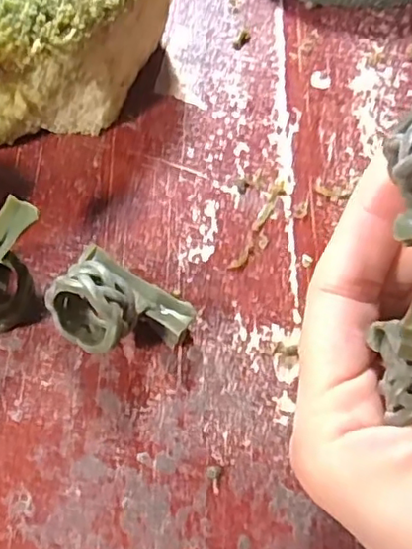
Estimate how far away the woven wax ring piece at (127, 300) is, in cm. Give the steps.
Opposite edges: (60, 274), (175, 346)
True span ≈ 3.8 cm
Span in the image = sqrt((175 - 60)^2 + (346 - 274)^2) = 136 px
Focal length ≈ 600 px
Depth = focal length * true span / span in the image = 600 * 3.8 / 136 = 16.8 cm
